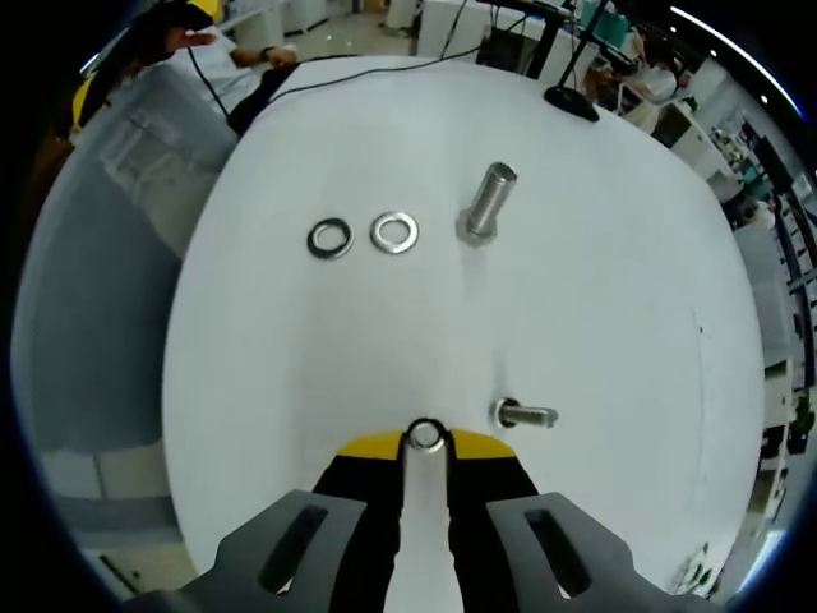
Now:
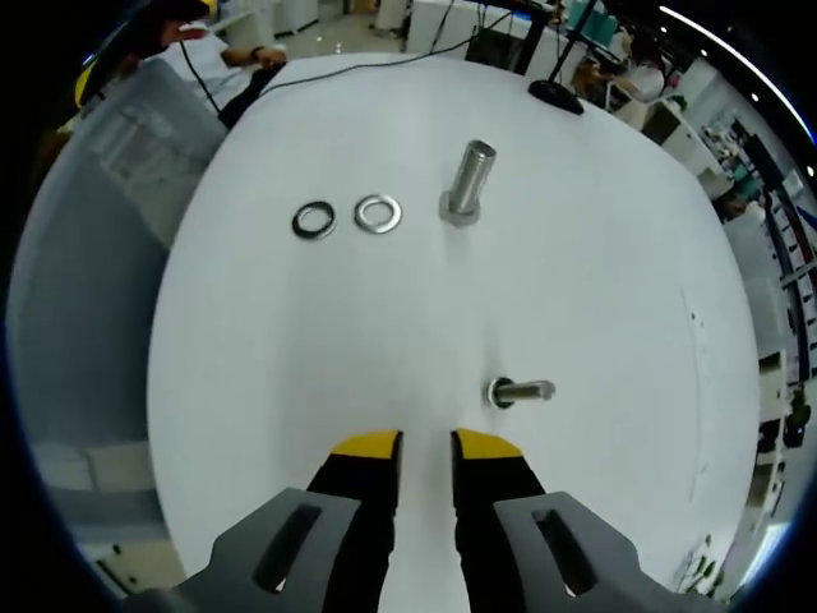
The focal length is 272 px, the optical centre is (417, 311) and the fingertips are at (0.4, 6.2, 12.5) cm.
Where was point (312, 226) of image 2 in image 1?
[327, 245]
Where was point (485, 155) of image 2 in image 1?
[506, 179]
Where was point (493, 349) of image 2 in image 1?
[502, 371]
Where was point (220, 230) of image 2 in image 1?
[232, 246]
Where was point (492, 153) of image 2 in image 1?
[513, 177]
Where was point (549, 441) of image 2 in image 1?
[551, 455]
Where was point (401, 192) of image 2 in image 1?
[418, 210]
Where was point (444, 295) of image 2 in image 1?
[459, 317]
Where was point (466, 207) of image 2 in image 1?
[483, 228]
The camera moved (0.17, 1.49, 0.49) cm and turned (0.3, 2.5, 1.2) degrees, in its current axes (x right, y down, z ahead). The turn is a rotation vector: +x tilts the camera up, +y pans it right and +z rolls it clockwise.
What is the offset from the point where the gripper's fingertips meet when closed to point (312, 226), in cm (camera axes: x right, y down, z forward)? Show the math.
Same point in image 1: (327, 245)
Lens distortion: too large to triangulate
Estimated depth ≈ 18.0 cm
Right of the camera ≈ -7.7 cm
Down from the camera ≈ -6.2 cm
From the fingertips = (right, down, depth) − fingertips = (-7.7, -6.2, 18.0) − (0.4, 6.2, 12.5) = (-8.1, -12.4, 5.5) cm
Between the fingers? no
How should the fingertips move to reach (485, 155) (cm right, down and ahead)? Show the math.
Same point in image 1: (506, 179)
Lens distortion: too large to triangulate
Estimated depth ≈ 13.6 cm
Right of the camera ≈ 4.0 cm
Down from the camera ≈ -9.2 cm
From the fingertips = (right, down, depth) − fingertips = (4.0, -9.2, 13.6) − (0.4, 6.2, 12.5) = (3.6, -15.4, 1.1) cm
Between the fingers? no
